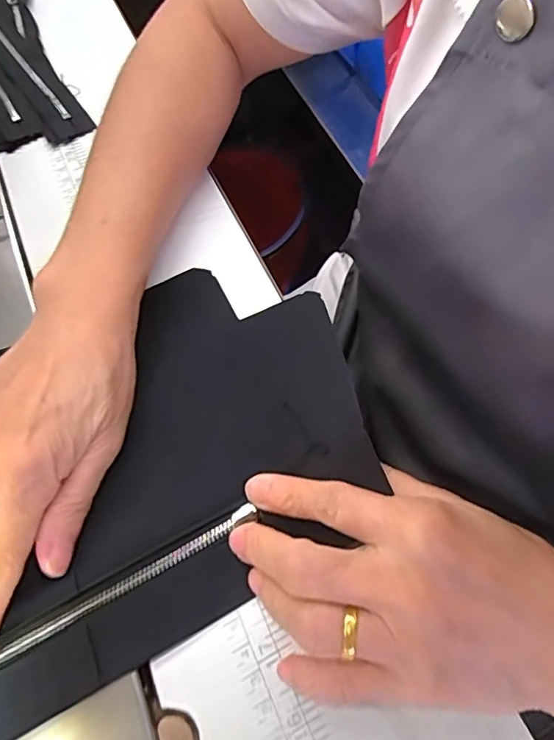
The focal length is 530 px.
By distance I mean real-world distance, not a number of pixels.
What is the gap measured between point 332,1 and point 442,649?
0.960 ft

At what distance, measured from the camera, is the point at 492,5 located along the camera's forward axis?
168 millimetres

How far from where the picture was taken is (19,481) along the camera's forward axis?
225 millimetres

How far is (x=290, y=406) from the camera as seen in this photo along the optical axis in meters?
0.259

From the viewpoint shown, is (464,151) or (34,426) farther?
(34,426)

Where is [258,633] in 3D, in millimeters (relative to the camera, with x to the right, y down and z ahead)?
(-6, 104, 235)

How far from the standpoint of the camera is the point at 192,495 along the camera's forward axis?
0.813 feet

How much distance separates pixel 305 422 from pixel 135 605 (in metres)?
0.102

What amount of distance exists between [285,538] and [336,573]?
2.6 cm

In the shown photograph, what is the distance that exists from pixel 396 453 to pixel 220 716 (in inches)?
7.91

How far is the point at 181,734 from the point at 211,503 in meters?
0.081

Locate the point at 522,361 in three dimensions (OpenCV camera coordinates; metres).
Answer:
(0.098, -0.004, 0.205)

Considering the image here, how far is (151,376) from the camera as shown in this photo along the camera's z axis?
0.267m

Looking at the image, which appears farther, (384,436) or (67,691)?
(384,436)

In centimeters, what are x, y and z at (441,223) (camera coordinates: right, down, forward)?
(6.7, -6.0, 20.3)

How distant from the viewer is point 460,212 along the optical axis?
19.5cm

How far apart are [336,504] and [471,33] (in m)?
0.192

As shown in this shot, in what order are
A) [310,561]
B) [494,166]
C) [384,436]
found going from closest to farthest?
[494,166]
[310,561]
[384,436]

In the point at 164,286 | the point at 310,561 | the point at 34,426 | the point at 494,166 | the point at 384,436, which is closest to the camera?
the point at 494,166

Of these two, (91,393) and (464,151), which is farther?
(91,393)

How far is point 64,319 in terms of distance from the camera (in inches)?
9.90

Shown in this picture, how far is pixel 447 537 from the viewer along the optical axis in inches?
7.88

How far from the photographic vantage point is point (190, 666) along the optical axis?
0.769ft
